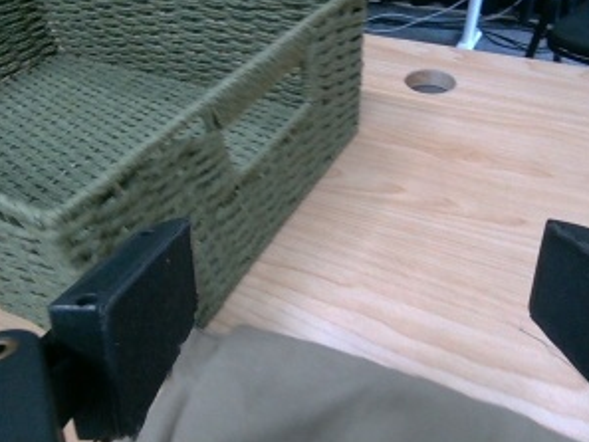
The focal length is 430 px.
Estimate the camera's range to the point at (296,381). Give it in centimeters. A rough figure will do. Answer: 19 centimeters.
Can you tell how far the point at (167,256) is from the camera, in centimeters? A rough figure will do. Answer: 8 centimeters.
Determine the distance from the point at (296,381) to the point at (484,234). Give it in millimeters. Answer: 164 millimeters.
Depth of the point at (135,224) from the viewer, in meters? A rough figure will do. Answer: 0.18 meters.
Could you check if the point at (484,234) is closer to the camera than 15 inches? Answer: Yes.
